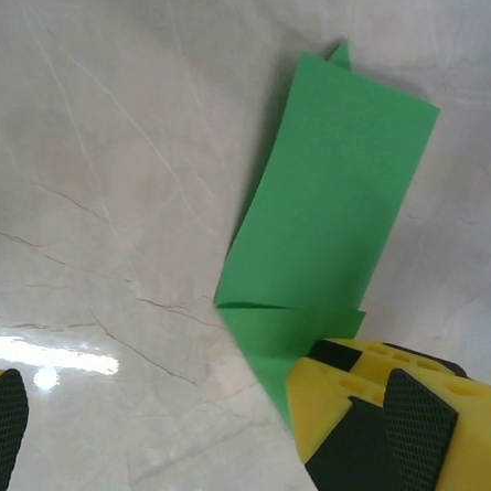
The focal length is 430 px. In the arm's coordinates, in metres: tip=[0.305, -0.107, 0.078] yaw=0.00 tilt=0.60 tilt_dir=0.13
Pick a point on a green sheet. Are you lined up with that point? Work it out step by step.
Green sheet: pixel (308, 245)
Where the gripper would land, going straight down: (95, 278)
Gap right in the picture ~ 0.090 m
Gap up in the picture ~ -0.008 m (as if seen from straight overhead; perspective puts the point's pixel above the landing spot)
Picture right, in the arm's axes = (cos(yaw), sin(yaw)) = (cos(0.00), sin(0.00)) = (1.000, 0.000)
Picture up, in the arm's axes = (-sin(yaw), cos(yaw)) = (0.000, 1.000)
Move = gap right * picture right + gap up * picture up = 0.090 * (1.000, 0.000) + (-0.008) * (0.000, 1.000) = (0.090, -0.008) m
Goal = tip + move = (0.305, -0.107) + (0.090, -0.008) = (0.395, -0.115) m
Distance to move = sqrt(0.090**2 + (-0.008)**2) = 0.090 m
Lined up (within 0.02 m)? 0.090 >= 0.02, so no
